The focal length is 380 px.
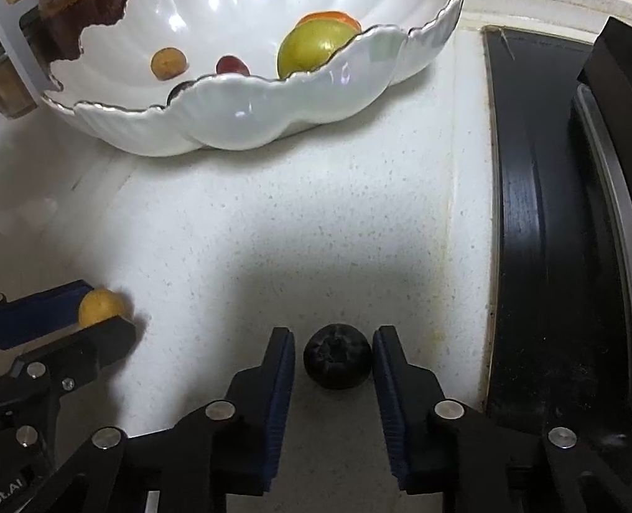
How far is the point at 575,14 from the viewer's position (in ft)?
0.781

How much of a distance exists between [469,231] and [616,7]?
0.305m

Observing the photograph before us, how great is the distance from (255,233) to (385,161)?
2.82 inches

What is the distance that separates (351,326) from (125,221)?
137 mm

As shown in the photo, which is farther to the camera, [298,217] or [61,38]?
[61,38]

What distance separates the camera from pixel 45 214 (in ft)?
0.703

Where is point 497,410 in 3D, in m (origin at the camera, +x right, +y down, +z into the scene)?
(0.057, 0.050, 0.106)

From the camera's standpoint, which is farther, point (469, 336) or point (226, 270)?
point (226, 270)

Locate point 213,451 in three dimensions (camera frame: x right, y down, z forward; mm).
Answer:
(-21, 39, 68)

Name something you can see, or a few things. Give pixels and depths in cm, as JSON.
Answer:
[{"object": "dark blueberry", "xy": [337, 357], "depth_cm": 11.8}]

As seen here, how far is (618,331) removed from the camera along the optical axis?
4.25 inches

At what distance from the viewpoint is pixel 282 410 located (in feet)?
0.298

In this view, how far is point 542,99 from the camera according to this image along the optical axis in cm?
18.9

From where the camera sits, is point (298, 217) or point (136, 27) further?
point (136, 27)

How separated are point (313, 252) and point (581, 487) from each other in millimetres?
129

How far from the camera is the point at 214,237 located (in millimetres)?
173

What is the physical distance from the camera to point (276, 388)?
0.092 metres

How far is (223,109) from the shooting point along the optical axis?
0.134m
